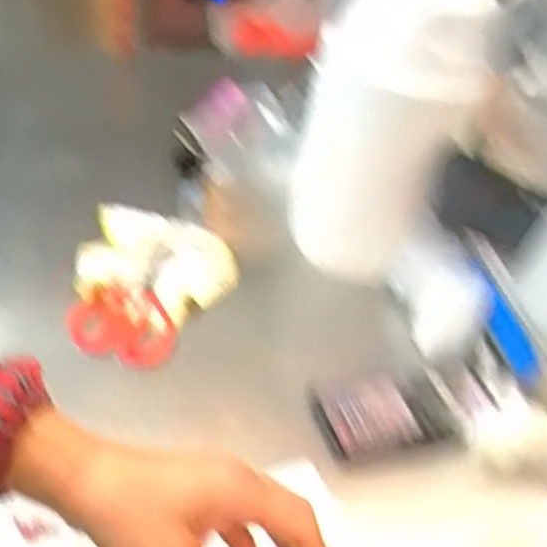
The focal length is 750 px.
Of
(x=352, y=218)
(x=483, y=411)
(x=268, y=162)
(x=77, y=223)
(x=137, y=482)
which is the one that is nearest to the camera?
(x=137, y=482)

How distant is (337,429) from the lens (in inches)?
26.90

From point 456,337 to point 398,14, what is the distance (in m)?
0.329

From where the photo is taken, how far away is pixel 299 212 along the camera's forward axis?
898 mm

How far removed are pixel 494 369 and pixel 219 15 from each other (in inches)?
42.01

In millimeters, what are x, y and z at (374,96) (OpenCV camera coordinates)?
(101, -177, 763)

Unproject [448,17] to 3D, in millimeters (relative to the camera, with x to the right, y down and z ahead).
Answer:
(154, -225, 675)

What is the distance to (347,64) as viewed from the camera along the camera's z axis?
2.646 ft

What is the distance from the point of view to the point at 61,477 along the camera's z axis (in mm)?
347

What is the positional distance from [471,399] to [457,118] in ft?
0.855

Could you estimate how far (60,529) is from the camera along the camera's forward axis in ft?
1.860

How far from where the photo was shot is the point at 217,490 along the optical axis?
1.175 feet

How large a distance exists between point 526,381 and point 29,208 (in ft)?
2.803

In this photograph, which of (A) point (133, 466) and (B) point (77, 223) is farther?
(B) point (77, 223)

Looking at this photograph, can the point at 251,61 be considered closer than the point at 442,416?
No

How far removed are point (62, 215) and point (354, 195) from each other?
55.9 centimetres

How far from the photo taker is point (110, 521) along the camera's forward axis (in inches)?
13.56

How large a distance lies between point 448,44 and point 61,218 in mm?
711

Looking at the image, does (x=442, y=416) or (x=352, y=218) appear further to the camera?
(x=352, y=218)

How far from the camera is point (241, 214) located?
92.4 cm

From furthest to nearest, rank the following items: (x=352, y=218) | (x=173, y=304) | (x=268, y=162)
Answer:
1. (x=268, y=162)
2. (x=352, y=218)
3. (x=173, y=304)

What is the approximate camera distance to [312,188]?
0.888 meters

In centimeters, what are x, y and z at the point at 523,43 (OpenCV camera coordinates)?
(27.6, -25.4, 85.1)
